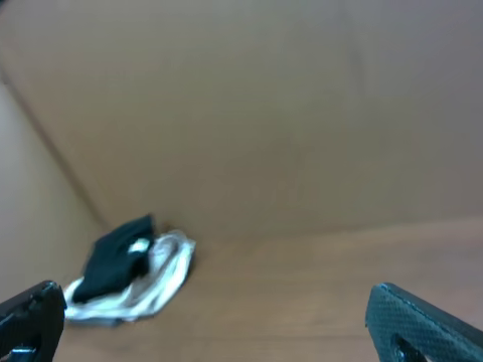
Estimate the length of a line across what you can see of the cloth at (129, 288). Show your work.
Actual size ≈ 30.2 cm
Endpoints: (71, 320), (191, 256)
Size in the image = √((191 - 71)² + (320 - 256)²) = 136 px
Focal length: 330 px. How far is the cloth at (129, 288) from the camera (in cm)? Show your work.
Distance from the camera = focal length × actual size / size in the image = 330 × 30.2 / 136 = 73.3 cm
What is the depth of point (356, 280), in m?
0.505
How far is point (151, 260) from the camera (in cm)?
73.8
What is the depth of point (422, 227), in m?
0.560
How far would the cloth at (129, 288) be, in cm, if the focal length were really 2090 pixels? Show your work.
Distance from the camera = focal length × actual size / size in the image = 2090 × 30.2 / 136 = 464.1 cm
